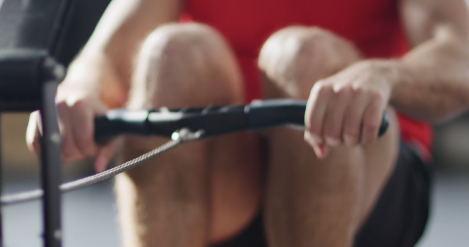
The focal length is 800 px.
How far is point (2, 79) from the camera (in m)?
0.97
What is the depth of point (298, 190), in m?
1.30
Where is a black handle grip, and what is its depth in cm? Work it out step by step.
Pixel: (205, 120)
Edge pixels: (94, 125), (383, 115)
Size in pixels = √((383 − 94)² + (125 − 115)²) = 289 px
Real size ≈ 41.0 cm
Depth = focal length × real size ÷ size in pixels = 800 × 41.0 ÷ 289 = 113.5 cm
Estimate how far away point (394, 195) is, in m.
1.47
